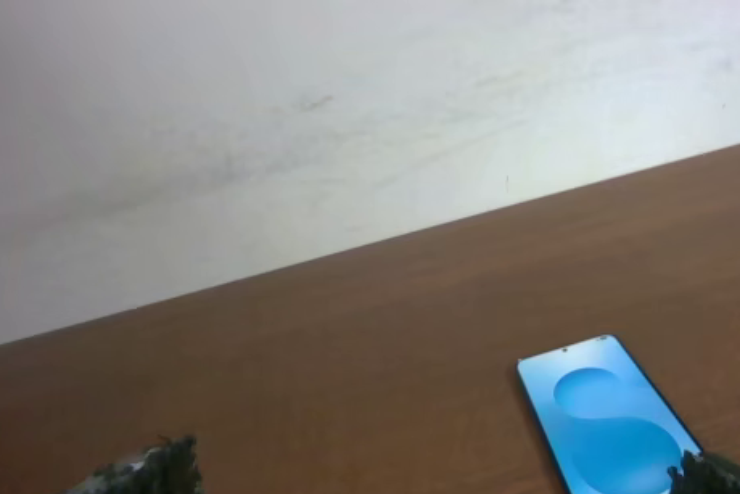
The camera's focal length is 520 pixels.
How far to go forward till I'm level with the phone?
I'd say 15.9 cm.

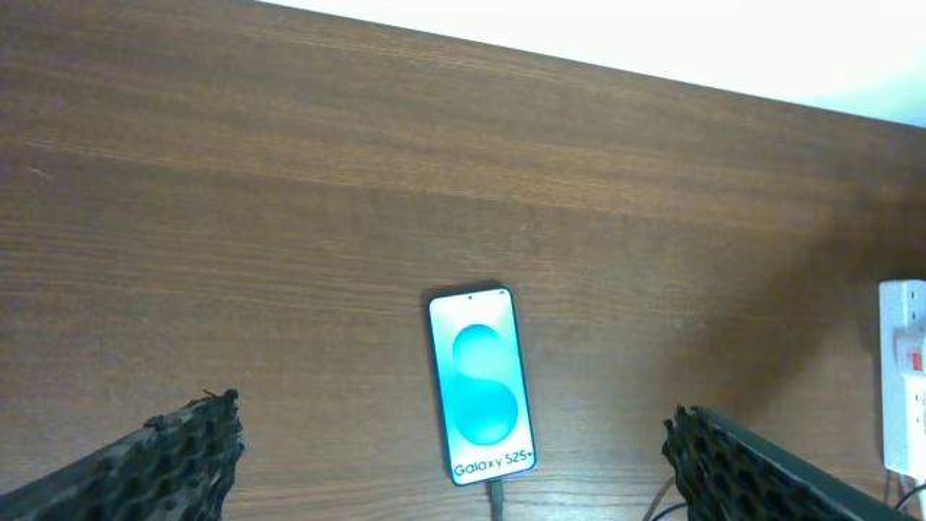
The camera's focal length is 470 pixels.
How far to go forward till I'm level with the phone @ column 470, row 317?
I'd say 26.5 cm.

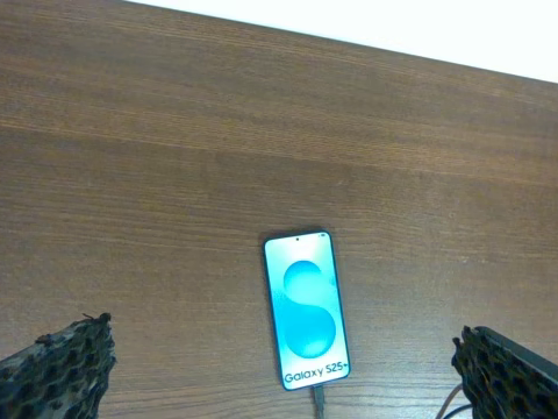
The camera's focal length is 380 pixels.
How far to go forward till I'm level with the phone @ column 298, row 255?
I'd say 26.5 cm.

